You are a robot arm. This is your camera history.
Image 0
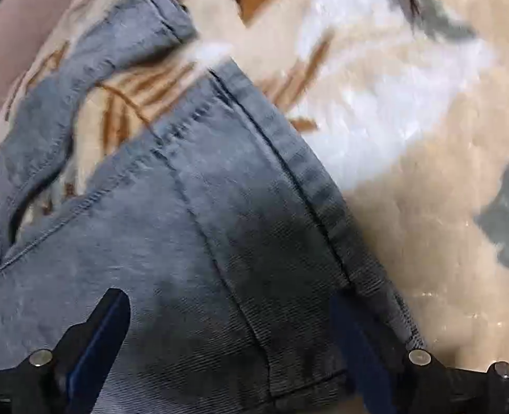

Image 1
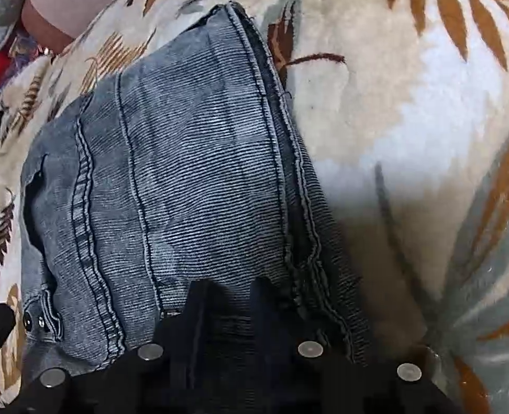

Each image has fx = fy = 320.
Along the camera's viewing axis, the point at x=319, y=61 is 0.146 m out.
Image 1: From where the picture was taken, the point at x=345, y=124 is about 0.131 m away.
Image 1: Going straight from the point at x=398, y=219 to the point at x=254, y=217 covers 0.055 m.
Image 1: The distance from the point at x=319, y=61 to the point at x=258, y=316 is 0.121 m.
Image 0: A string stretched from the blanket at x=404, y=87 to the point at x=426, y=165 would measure 0.038 m.
